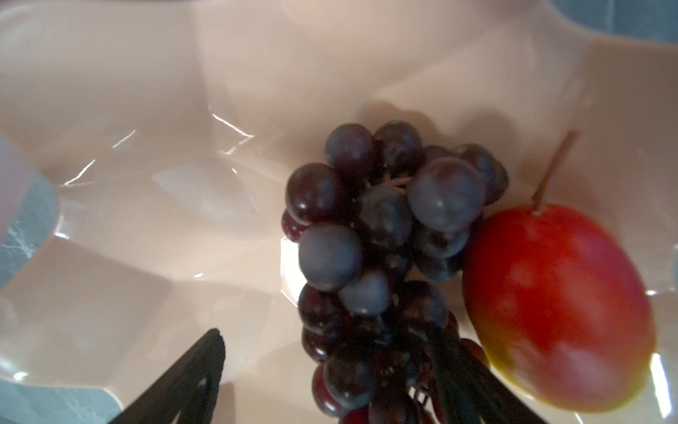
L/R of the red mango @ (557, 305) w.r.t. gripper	right
